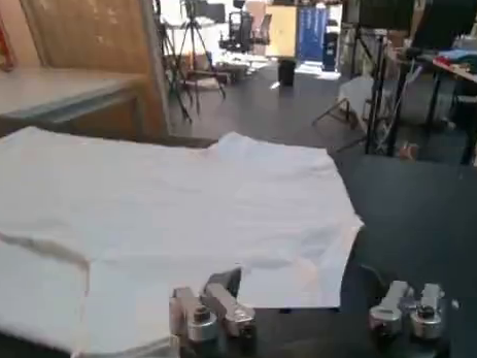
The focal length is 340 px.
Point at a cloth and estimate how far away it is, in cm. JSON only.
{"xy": [152, 215], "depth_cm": 38.6}
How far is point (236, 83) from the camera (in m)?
5.245
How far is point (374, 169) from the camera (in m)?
0.514
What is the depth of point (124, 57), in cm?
132.3
